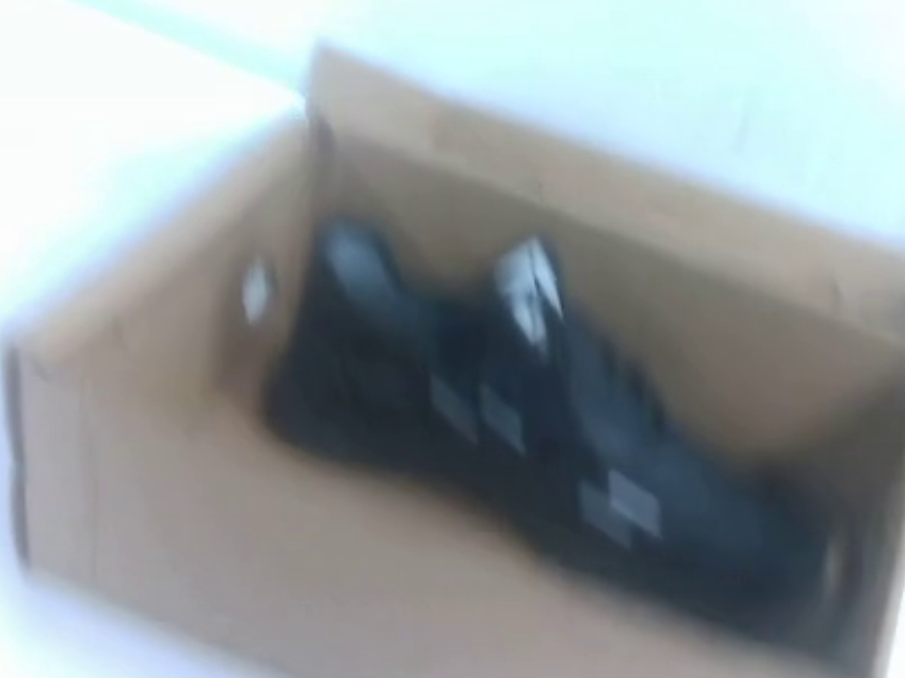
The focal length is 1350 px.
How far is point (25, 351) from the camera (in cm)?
48.0
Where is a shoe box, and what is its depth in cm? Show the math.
Position in the image: (205, 530)
Edges: (74, 289), (901, 576)
Span in pixels = √((901 − 74)² + (576 − 289)²) = 875 px
Real span ≈ 31.7 cm
Depth = focal length × real span ÷ span in pixels = 1350 × 31.7 ÷ 875 = 48.9 cm
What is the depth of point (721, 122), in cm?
78.0
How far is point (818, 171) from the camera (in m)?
0.772
